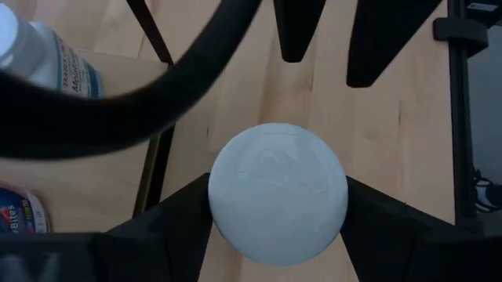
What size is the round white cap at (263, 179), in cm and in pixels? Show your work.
Physical size ≈ 4.9 cm
Edges: (227, 143), (329, 245)
Size in the image = sqrt((329 - 227)^2 + (245 - 143)^2) = 144 px
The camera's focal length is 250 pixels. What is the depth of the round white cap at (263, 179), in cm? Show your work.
Depth = focal length * physical size / size in the image = 250 * 4.9 / 144 = 8.5 cm
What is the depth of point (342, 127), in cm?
25.6
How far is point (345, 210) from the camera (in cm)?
8.8
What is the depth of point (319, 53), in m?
0.27
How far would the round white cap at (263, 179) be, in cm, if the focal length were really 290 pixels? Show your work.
Depth = focal length * physical size / size in the image = 290 * 4.9 / 144 = 9.9 cm
